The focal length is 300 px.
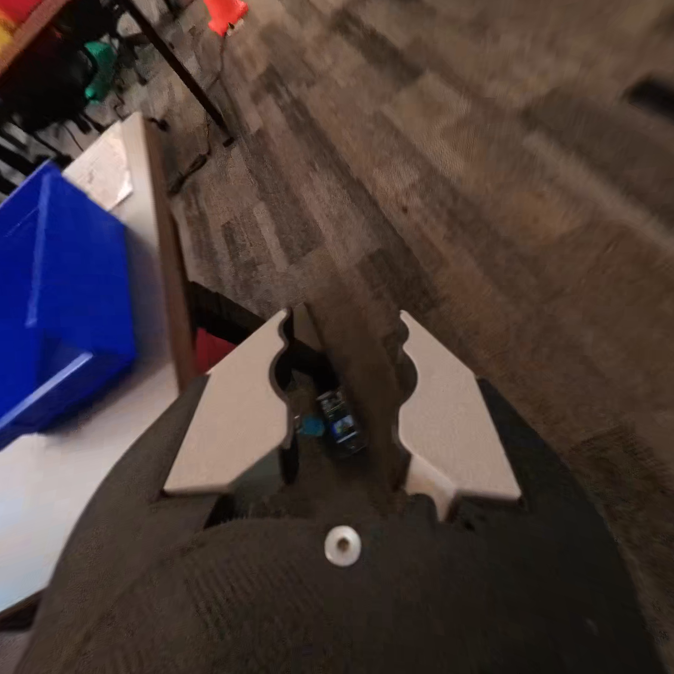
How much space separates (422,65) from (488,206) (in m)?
0.865

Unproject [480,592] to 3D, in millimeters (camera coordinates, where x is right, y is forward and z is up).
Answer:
(21, 44, -38)

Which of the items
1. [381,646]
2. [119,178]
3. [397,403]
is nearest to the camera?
[381,646]

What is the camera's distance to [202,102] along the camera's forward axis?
1769 millimetres

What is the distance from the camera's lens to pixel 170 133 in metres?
2.167

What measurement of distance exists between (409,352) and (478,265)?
973mm

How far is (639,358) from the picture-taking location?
704 mm

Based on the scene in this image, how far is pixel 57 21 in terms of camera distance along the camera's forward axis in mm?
1208

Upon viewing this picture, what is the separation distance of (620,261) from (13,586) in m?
1.276

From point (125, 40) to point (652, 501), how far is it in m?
4.296

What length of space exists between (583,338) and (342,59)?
181.9 cm

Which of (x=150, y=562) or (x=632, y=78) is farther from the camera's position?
(x=632, y=78)

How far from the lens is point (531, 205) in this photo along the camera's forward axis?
936 millimetres

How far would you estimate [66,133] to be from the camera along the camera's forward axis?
2.835 meters

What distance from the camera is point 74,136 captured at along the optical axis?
2741 millimetres

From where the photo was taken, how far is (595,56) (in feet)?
3.316

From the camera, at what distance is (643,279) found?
0.752 meters

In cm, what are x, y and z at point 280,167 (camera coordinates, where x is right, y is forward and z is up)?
(-28.3, 152.5, 85.1)

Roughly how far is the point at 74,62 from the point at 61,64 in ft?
2.338

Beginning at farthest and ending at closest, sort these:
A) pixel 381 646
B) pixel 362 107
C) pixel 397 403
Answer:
pixel 362 107 → pixel 397 403 → pixel 381 646

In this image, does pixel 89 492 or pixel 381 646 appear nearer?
pixel 381 646

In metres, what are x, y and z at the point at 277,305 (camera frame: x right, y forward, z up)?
(-0.241, 1.241, 0.130)

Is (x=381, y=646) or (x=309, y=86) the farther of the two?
(x=309, y=86)
